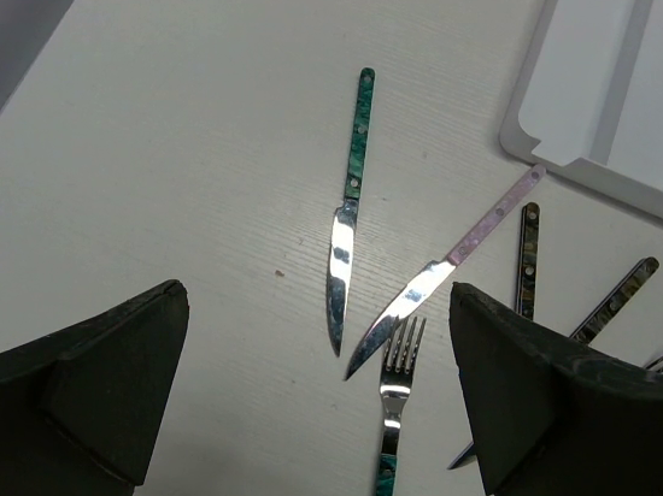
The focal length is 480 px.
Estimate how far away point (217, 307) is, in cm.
34.9
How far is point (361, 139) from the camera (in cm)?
38.2
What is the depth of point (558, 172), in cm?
38.9
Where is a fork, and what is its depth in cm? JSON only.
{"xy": [399, 355], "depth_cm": 35.1}
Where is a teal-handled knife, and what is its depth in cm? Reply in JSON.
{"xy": [346, 216], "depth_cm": 37.0}
